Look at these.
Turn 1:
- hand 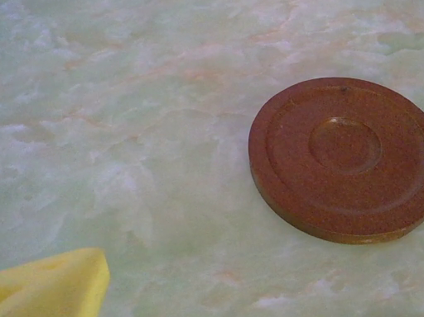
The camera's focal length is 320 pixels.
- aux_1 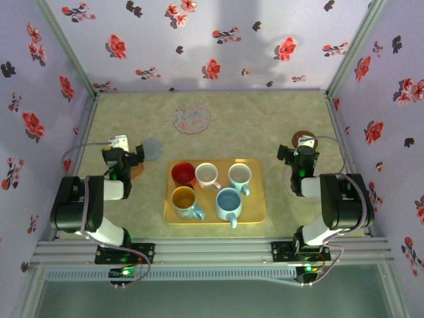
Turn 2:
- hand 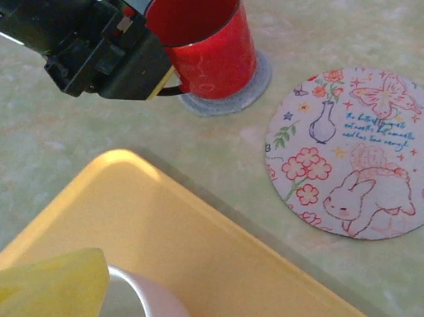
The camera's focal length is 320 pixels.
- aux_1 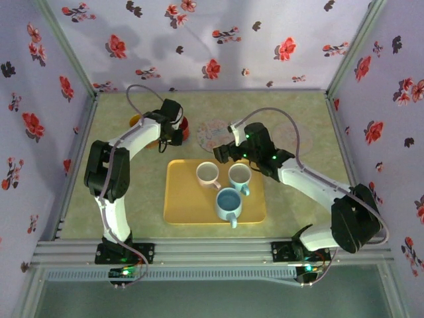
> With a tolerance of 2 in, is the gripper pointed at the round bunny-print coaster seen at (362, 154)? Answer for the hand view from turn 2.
no
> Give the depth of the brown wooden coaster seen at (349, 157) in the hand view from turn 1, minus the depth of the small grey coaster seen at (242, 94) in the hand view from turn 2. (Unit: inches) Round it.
-6
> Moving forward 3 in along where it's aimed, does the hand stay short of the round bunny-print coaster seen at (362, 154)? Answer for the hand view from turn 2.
yes
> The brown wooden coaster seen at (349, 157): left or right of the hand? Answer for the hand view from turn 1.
right
